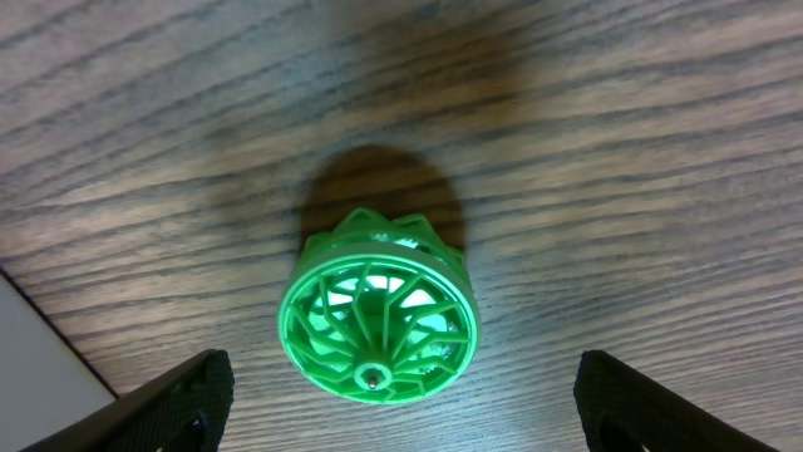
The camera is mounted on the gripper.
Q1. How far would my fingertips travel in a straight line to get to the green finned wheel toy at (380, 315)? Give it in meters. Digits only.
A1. 0.014

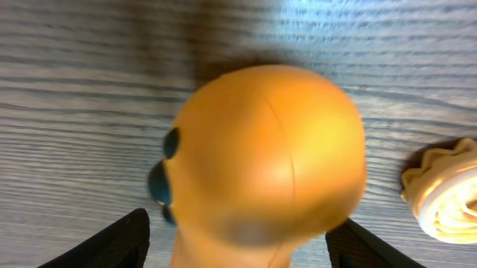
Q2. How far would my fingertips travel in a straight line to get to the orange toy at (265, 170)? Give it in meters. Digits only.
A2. 0.047

